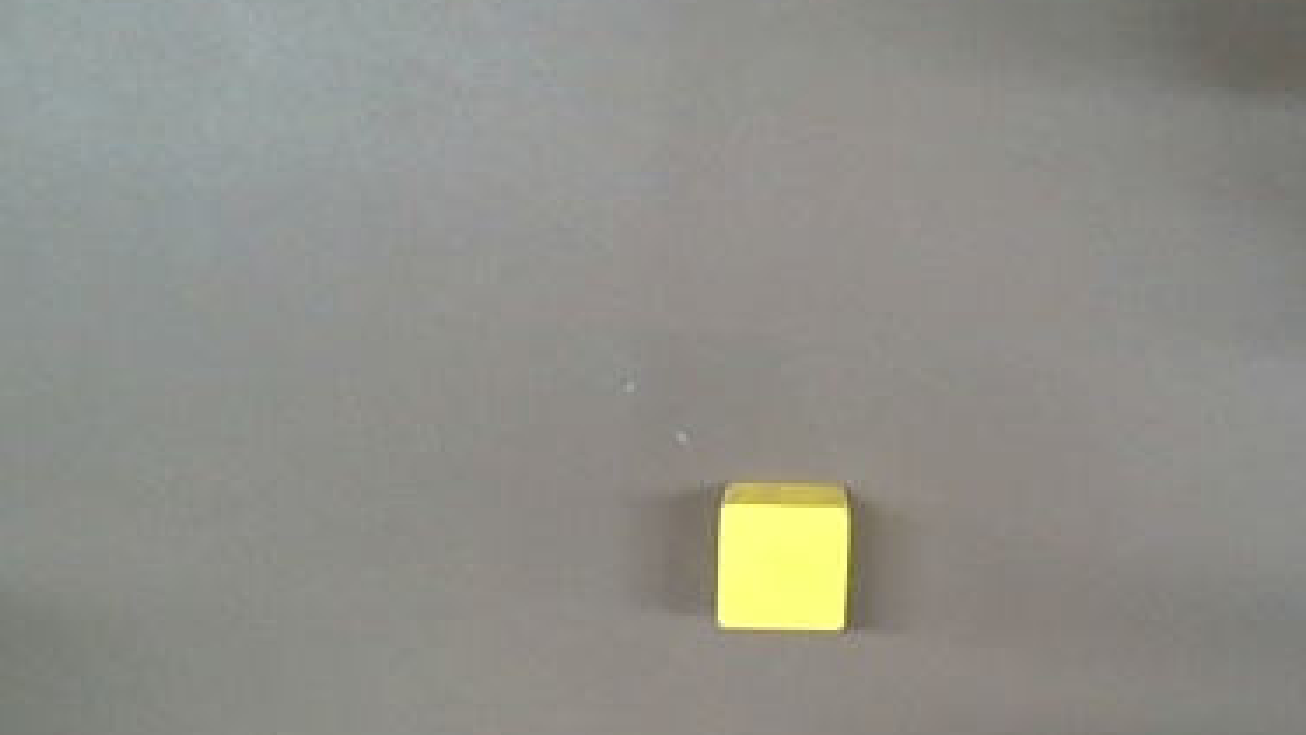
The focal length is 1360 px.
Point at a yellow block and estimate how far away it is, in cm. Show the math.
Location: (786, 530)
Endpoints: (784, 484), (784, 628)
Size in pixels = 628 − 484 = 144 px
Actual size ≈ 5.6 cm
Depth = focal length × actual size / size in pixels = 1360 × 5.6 / 144 = 52.9 cm
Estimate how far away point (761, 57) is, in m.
0.543
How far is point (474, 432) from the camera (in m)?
0.568
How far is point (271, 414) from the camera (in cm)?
56.8
